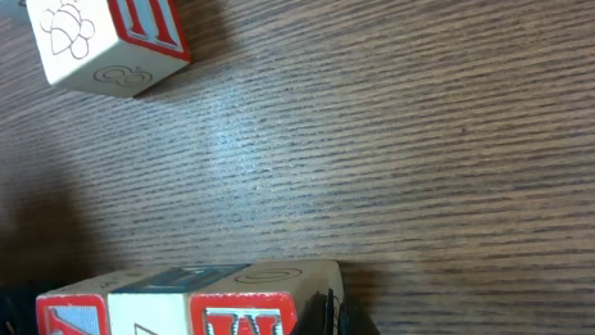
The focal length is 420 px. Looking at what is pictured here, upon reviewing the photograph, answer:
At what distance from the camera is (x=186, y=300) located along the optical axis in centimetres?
10.7

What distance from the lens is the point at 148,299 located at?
4.45 inches

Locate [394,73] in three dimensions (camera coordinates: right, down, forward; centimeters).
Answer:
(2.7, -2.6, 11.2)

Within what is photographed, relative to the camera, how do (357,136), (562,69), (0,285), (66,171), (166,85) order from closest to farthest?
(562,69) → (357,136) → (166,85) → (66,171) → (0,285)

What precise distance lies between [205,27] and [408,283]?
0.334 feet

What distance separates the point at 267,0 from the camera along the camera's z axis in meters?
0.129

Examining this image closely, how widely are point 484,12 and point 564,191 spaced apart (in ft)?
0.161

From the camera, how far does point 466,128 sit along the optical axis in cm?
10.4

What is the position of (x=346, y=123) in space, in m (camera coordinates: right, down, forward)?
(0.014, -0.013, 0.119)

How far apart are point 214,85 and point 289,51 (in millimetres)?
28

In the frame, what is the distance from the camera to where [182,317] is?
0.108 metres

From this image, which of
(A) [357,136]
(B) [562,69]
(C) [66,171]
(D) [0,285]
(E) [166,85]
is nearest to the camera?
(B) [562,69]

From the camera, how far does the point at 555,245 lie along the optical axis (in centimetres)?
9.6

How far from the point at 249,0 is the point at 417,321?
0.108 meters

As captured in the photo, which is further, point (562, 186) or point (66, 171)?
point (66, 171)

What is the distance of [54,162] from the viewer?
17.4 centimetres

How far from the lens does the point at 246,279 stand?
114 millimetres

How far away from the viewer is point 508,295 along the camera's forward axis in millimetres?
101

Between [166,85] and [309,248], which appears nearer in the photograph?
[309,248]

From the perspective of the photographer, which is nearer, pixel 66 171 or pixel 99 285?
pixel 99 285

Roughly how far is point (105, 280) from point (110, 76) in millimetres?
65

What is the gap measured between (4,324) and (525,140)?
16.6 cm

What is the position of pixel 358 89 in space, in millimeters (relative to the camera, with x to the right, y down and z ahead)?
(18, -22, 117)
